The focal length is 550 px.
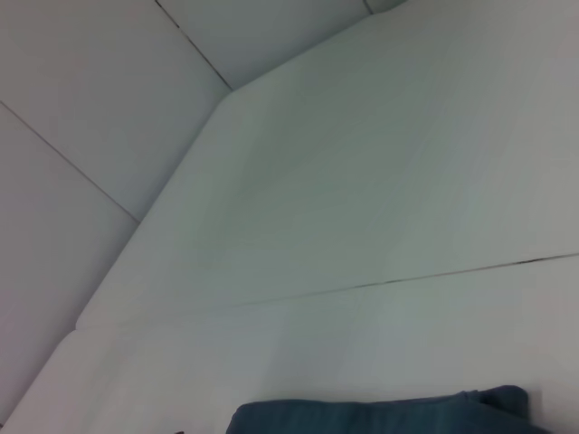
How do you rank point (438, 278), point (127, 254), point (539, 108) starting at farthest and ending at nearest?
point (127, 254), point (539, 108), point (438, 278)

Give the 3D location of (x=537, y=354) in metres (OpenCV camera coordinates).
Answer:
(0.144, 0.081, 0.329)

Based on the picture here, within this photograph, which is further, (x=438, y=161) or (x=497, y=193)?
(x=438, y=161)

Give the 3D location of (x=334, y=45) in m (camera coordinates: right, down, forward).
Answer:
(0.068, -0.301, 0.952)

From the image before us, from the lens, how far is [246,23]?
40.88 inches

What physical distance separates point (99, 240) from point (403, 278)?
0.650 metres

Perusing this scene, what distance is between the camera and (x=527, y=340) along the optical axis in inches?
13.33

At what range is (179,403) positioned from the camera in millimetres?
530

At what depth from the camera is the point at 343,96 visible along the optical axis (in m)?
0.779

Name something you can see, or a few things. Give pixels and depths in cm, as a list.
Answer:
- pale wall (82,100): 94.9 cm
- shirt (380,415): 36.8 cm

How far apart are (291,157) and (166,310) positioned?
0.856ft

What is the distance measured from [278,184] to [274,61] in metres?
0.453

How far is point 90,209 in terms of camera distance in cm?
93.8

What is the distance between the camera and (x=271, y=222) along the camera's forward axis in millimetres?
658

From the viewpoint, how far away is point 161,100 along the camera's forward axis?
3.514ft

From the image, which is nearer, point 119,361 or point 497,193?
point 497,193

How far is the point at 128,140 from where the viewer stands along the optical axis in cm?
100.9

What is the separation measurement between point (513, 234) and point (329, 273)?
0.173 metres
